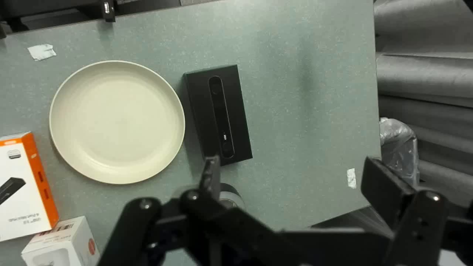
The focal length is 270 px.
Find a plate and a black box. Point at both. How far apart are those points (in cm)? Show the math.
Plate: pixel (117, 121), depth ≈ 56.4 cm
Black box: pixel (214, 89), depth ≈ 53.2 cm
Gap in the image plane ≈ 21.4 cm
Depth gap = 56.4 - 53.2 = 3.2 cm
Total distance = √(gap in the image plane² + depth gap²) = √(21.4² + 3.2²) = 21.6 cm
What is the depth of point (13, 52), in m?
0.494
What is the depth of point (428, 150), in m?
1.125
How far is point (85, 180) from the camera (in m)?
0.581
